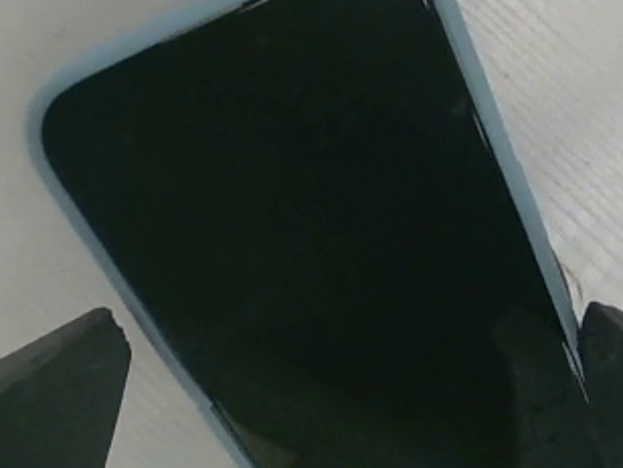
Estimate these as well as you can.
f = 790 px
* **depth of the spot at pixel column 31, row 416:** 4.4 inches
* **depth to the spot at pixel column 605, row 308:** 5.5 inches
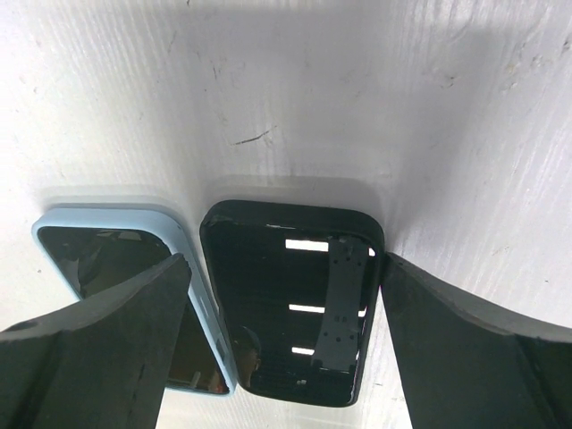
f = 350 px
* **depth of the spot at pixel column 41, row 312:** 9.0 inches
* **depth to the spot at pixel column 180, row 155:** 5.3 inches
